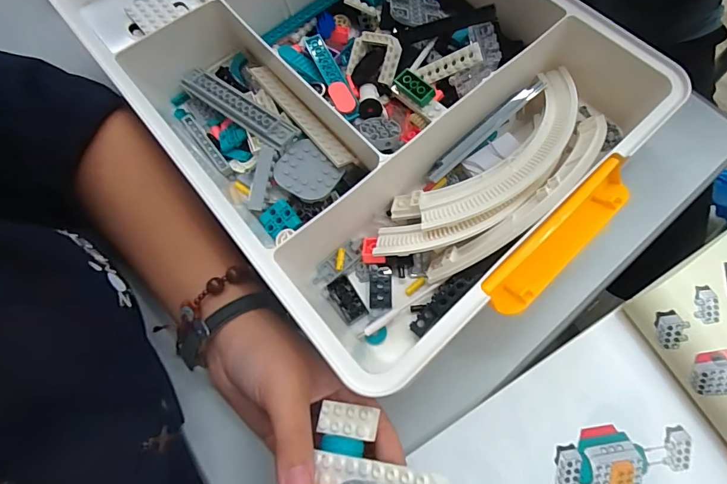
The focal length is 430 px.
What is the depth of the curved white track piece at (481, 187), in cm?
32.1
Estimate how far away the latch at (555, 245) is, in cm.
26.8
